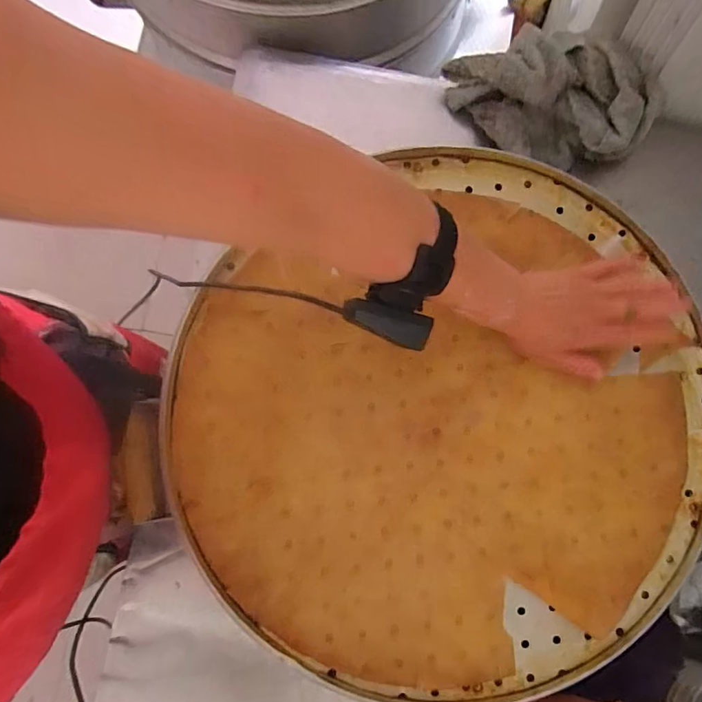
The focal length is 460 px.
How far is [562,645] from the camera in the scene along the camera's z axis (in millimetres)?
379

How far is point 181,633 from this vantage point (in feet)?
1.67

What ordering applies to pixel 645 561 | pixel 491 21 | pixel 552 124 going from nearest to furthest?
pixel 645 561, pixel 552 124, pixel 491 21

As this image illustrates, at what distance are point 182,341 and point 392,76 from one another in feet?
1.45

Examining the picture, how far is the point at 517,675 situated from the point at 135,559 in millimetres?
426

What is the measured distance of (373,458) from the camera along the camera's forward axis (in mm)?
441

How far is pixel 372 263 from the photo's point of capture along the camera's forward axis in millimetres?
340

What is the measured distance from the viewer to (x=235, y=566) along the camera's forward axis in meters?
0.44

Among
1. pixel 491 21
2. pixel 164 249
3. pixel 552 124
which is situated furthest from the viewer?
pixel 491 21

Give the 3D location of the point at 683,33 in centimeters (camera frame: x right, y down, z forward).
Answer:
(37.0, -34.7, 49.8)

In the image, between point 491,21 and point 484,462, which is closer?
point 484,462

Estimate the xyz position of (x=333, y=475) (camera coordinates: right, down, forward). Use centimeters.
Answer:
(-1.4, 12.4, 44.1)

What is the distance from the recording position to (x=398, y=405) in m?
0.45

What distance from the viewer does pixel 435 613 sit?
405 millimetres

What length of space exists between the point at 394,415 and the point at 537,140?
1.281 ft

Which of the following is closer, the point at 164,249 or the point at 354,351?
the point at 354,351

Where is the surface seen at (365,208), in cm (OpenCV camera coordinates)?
(1.3, -8.8, 30.7)

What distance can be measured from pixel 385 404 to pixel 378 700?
0.888 feet

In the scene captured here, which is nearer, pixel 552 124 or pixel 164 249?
pixel 552 124

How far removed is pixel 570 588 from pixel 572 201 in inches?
15.27

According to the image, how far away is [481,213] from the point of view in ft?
1.55

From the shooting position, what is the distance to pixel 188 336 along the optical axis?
47.2cm

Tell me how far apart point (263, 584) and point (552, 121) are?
0.61 m
